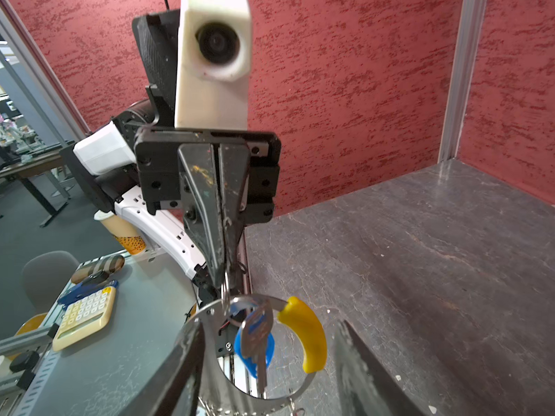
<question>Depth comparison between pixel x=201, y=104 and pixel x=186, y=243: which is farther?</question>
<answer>Comparing pixel x=186, y=243 and pixel x=201, y=104, the more distant object is pixel x=186, y=243.</answer>
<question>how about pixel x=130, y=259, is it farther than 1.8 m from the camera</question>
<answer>No.</answer>
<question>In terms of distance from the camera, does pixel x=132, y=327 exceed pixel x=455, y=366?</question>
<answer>Yes.</answer>
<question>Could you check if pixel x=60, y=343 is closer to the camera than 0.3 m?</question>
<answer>No.</answer>
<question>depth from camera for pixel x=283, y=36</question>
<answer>The z-distance from the camera to pixel x=283, y=36 is 0.55 m.</answer>
